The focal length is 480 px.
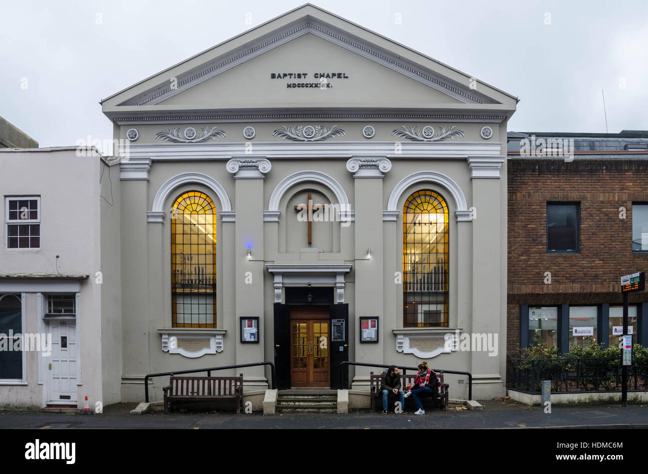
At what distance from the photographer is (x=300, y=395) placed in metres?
13.3

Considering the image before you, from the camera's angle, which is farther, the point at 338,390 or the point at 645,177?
the point at 645,177

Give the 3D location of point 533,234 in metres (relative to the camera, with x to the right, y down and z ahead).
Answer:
(6.50, -0.08, 14.82)

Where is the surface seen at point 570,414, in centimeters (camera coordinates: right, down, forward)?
(600, 433, 1161)

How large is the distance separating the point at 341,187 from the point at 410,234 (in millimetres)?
2534

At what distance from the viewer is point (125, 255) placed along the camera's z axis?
14102mm

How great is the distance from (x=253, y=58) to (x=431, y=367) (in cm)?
1065

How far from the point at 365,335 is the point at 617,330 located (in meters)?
8.24

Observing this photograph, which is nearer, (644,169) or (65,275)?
(65,275)

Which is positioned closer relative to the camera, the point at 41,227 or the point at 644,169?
the point at 41,227

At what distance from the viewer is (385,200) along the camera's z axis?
1426cm

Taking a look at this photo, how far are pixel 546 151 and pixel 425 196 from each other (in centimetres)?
438

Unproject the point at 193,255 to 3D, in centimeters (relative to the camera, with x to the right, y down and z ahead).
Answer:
(-395, 57, 1445)

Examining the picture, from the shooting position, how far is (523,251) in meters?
14.8

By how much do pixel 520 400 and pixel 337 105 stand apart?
977cm

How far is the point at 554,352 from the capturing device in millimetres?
13555

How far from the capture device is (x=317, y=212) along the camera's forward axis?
47.0 feet

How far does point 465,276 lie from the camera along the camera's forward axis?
1417cm

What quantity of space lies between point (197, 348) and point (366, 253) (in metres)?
5.72

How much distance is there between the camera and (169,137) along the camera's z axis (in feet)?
46.9

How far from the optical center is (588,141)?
1850cm
